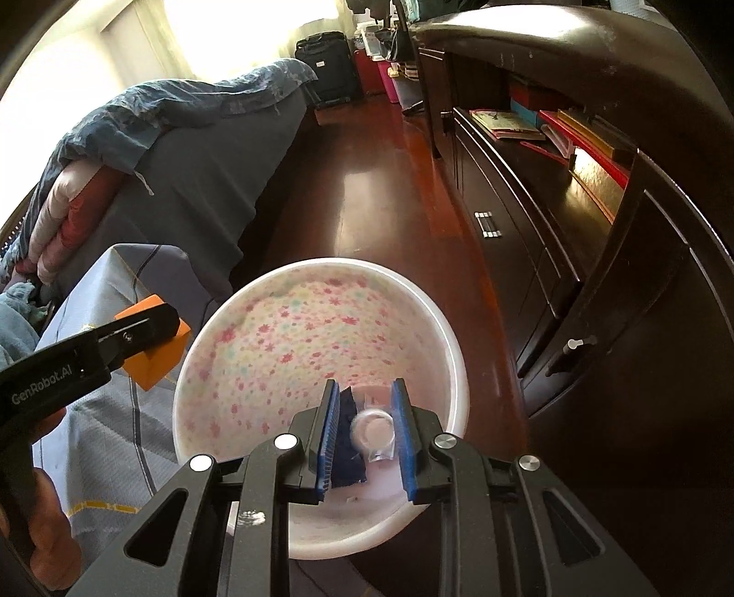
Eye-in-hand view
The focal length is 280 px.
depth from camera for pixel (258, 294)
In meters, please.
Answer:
The depth is 0.237 m.
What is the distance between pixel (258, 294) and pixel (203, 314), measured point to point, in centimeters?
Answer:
Best guess: 30.4 cm.
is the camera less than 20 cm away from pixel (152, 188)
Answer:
no
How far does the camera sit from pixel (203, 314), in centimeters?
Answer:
Depth: 46.3 cm.
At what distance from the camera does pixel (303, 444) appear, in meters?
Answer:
Approximately 0.079 m.
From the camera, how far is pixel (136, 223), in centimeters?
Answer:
It's 40.4 cm away.
